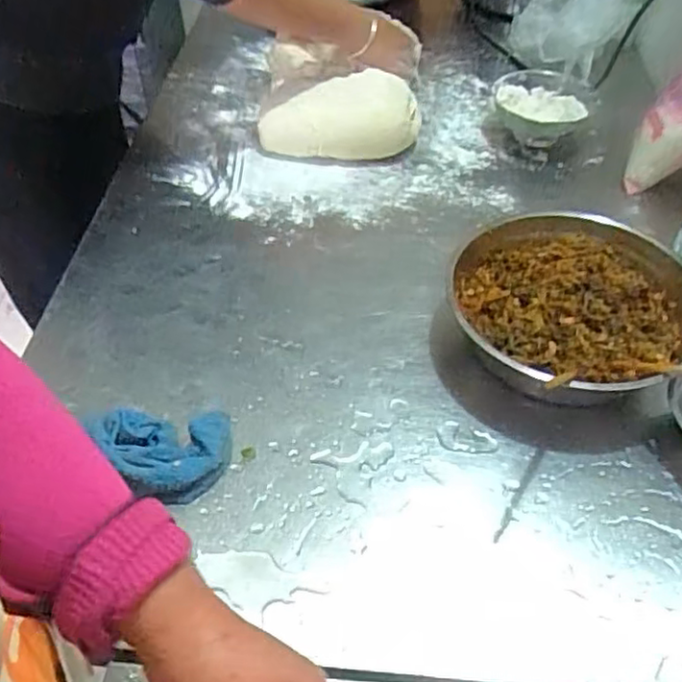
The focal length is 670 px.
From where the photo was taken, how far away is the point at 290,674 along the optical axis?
13.48 inches

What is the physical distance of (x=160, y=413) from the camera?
0.67 m

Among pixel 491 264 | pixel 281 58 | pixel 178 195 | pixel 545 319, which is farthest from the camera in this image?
pixel 281 58

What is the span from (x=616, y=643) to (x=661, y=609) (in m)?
0.05

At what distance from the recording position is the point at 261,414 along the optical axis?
2.216 feet

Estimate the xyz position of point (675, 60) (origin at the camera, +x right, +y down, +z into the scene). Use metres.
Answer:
(0.425, -0.356, 0.875)

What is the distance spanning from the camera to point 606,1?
3.546 ft

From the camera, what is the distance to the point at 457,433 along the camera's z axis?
2.126ft

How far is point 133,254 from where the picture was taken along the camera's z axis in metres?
0.84

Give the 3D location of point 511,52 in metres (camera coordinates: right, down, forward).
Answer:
(0.289, -0.490, 1.168)

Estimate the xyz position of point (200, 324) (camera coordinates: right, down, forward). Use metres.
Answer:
(-0.161, -0.019, 0.764)

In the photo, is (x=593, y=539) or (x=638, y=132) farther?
(x=638, y=132)

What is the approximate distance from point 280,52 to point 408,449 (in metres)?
0.70

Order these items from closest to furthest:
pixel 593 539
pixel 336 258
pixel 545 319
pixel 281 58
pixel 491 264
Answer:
pixel 593 539, pixel 545 319, pixel 491 264, pixel 336 258, pixel 281 58

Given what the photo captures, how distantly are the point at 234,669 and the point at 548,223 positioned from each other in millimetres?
589

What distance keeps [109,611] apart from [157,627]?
0.03 metres

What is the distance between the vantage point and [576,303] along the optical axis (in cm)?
67.3

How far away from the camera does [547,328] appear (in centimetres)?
65.4

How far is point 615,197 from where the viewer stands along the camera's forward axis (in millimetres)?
908

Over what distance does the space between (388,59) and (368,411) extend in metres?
0.56

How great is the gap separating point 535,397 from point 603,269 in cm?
15.6

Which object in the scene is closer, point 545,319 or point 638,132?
point 545,319

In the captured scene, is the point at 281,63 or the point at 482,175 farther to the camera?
the point at 281,63
